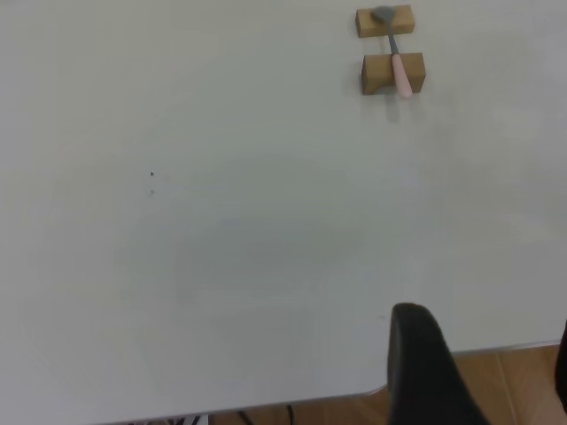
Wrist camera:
The depth of the spot at column 423, row 166 is fifty-five centimetres.
From the lens, the spot at column 516, row 410 is about one hundred thirty-eight centimetres away.
Of the spot at column 415, row 346 and the spot at column 214, row 155, the camera is farther from the spot at column 214, row 155.
Measured from the camera, the spoon at column 399, row 61 is fifty-six centimetres away.
From the camera's viewpoint, the closer of the spot at column 61, row 26 and the spot at column 378, row 368 is the spot at column 378, row 368.
As the crow flies, the spoon at column 399, row 61 to the spot at column 175, row 230 is twenty-nine centimetres.
